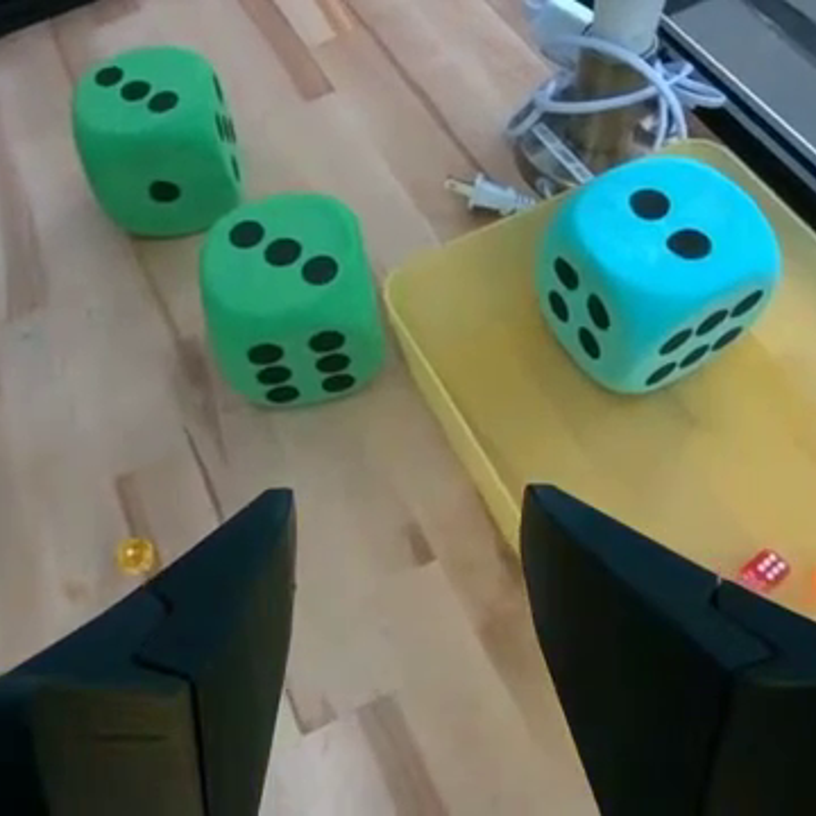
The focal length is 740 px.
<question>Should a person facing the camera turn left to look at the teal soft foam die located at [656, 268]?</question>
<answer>yes</answer>
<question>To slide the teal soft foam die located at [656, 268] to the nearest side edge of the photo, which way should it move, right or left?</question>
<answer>right</answer>
